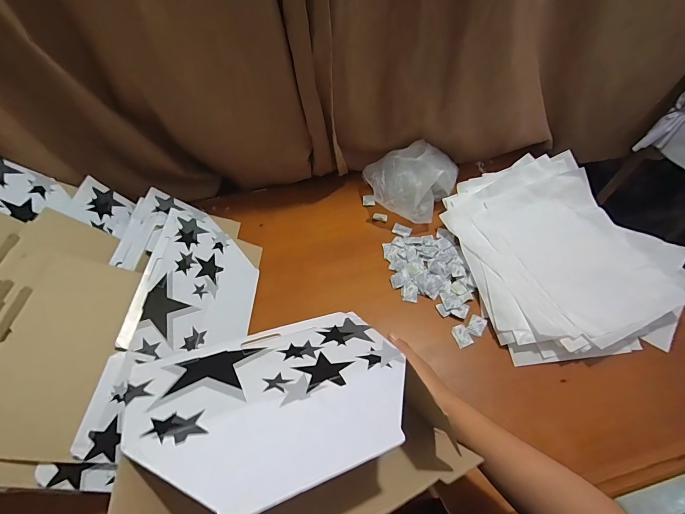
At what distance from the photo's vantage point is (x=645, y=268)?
0.655m

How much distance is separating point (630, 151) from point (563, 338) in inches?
27.18

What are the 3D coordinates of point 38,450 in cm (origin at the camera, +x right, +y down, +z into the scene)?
(-38.9, 24.7, 43.3)

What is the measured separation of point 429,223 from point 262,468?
24.12 inches

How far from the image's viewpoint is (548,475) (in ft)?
1.137

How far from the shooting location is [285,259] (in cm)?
73.6

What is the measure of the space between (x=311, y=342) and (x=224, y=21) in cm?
50.2

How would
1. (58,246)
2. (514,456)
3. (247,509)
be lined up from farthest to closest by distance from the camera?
1. (58,246)
2. (514,456)
3. (247,509)

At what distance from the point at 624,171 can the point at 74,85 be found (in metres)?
1.322

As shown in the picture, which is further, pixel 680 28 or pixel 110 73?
pixel 680 28

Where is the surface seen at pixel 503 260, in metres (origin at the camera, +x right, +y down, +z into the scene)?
(0.321, 0.006, 0.673)

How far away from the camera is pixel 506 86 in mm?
664

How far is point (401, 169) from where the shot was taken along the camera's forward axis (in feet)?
2.488

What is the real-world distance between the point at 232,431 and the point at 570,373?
22.17 inches

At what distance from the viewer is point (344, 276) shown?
713 mm

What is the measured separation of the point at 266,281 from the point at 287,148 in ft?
0.966

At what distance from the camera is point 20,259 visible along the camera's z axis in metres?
0.510

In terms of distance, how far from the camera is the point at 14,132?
547mm

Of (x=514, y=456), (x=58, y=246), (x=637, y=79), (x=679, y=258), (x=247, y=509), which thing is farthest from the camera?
(x=637, y=79)

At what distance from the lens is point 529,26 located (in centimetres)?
59.8

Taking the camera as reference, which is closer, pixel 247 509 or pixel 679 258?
pixel 247 509

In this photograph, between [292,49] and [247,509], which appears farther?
[292,49]

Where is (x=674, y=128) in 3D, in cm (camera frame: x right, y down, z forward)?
(80.1, -30.9, 81.5)
